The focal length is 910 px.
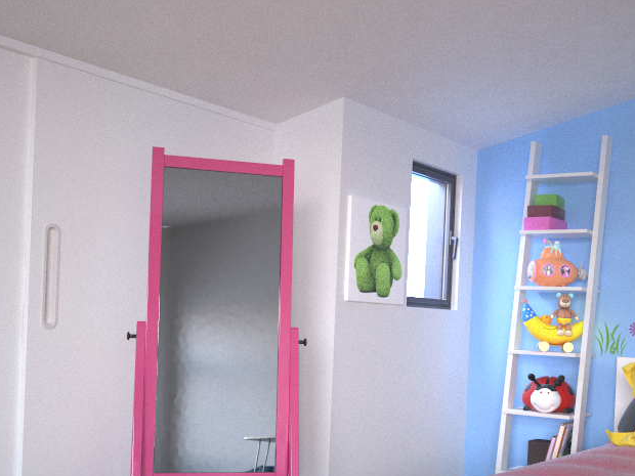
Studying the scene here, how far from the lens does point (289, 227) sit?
323 centimetres

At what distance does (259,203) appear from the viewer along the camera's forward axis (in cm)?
323

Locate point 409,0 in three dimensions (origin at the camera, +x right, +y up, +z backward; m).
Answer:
(0.31, 0.78, -3.08)

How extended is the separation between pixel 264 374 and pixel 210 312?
28 cm

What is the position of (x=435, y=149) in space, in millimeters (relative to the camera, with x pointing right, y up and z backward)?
(574, 424, -4427)

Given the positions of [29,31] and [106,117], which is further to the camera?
[106,117]

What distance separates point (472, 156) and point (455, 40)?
138 centimetres

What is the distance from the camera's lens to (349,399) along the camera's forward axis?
3.81 metres

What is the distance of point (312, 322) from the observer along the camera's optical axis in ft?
12.5

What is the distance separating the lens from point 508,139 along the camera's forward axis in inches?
184

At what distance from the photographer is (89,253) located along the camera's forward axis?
10.6 feet

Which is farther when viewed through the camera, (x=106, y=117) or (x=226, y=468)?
(x=106, y=117)

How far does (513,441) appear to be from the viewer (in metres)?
4.48

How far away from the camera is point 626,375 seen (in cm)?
373

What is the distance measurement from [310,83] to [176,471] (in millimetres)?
1582

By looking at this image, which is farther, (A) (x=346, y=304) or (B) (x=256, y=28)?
(A) (x=346, y=304)

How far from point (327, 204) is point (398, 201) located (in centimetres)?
47

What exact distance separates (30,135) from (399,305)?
1.80 metres

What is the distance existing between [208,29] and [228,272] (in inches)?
31.7

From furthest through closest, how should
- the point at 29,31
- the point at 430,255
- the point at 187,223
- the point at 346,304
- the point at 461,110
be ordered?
1. the point at 430,255
2. the point at 461,110
3. the point at 346,304
4. the point at 187,223
5. the point at 29,31

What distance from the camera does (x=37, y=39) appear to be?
303 centimetres

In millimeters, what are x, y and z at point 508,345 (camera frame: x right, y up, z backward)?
(975, -546, -4553)

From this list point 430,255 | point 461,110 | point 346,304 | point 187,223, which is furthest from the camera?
point 430,255
